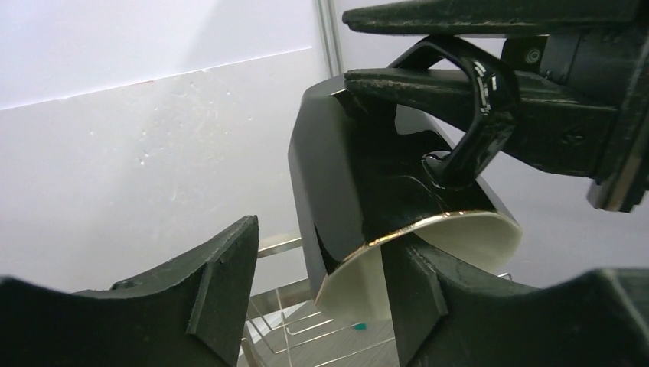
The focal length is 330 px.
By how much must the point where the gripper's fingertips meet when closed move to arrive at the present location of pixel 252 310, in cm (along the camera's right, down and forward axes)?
(-7.1, 11.0, 18.8)

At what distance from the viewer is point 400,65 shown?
117mm

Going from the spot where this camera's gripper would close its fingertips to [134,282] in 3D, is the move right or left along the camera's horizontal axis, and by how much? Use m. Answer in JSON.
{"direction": "left", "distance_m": 0.043}

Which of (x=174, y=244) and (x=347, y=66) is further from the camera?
(x=347, y=66)

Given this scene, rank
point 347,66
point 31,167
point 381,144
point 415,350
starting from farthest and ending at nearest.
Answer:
point 347,66 > point 31,167 > point 381,144 > point 415,350

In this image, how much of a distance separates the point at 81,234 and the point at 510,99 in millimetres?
617

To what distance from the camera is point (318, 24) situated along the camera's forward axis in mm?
741

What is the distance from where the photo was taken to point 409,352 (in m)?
0.099

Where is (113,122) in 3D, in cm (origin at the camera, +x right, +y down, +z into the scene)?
(-33.6, -10.0, 52.3)

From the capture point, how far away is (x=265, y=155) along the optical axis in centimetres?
71.3

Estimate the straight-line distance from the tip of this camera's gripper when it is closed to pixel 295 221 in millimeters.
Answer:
652

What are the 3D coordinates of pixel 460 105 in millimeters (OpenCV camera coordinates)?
(42, -25, 101)

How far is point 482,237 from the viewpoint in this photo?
11.7 centimetres

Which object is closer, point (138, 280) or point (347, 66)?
point (138, 280)

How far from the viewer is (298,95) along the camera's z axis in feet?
2.423

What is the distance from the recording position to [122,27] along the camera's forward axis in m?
0.513

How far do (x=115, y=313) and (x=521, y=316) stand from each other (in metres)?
0.058

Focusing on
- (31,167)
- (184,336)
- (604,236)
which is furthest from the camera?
(604,236)

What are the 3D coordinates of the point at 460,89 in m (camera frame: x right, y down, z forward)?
(0.041, -0.029, 0.100)

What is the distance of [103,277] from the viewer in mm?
544

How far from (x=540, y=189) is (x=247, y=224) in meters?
0.581

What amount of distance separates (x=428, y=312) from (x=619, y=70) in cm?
8.4

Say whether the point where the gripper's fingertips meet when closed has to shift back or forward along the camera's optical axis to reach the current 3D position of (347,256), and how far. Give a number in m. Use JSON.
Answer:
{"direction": "back", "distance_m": 0.043}

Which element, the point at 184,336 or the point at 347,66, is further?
the point at 347,66

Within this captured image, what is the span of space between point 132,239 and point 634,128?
0.643m

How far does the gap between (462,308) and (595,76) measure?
0.085 meters

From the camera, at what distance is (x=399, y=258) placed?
0.109 meters
